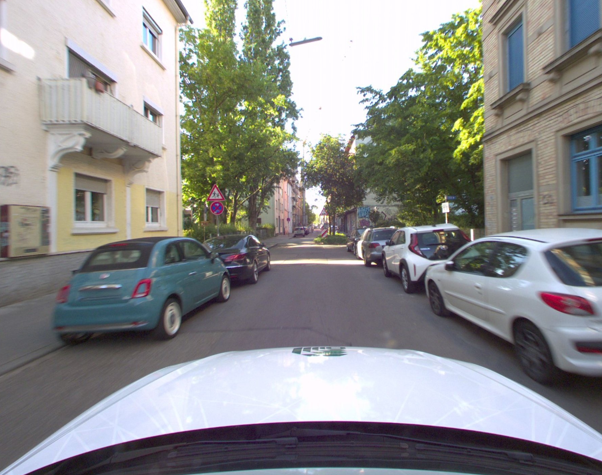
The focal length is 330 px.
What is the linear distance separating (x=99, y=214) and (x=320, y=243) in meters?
20.5

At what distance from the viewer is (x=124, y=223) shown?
1093 centimetres

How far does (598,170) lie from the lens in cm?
670

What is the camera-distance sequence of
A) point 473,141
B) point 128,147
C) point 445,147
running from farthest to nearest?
point 445,147
point 473,141
point 128,147

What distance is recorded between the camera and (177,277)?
519 cm

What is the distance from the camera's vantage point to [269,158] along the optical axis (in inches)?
825

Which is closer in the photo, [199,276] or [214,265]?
[199,276]

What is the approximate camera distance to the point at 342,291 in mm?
7654

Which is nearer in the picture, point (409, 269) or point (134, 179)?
point (409, 269)

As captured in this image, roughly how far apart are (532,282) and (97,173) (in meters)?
10.6

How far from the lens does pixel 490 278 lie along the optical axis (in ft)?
12.7

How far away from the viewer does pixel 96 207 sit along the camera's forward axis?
1033 cm

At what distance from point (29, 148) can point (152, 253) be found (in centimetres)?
488

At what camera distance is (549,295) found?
2.97 m

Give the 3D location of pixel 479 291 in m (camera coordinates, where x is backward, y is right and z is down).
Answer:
(-4.07, 2.26, 0.66)

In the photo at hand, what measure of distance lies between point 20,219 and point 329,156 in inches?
909

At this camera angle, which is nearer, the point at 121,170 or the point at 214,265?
the point at 214,265

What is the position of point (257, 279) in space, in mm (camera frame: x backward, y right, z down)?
(-9455, -1236, 1163)

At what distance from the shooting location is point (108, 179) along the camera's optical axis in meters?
10.1

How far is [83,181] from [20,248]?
9.99 feet

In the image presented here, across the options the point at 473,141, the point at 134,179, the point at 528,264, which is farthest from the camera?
the point at 473,141

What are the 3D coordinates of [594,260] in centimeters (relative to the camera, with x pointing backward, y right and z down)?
(-309, 288, 22)

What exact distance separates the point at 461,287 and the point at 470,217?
1374 cm
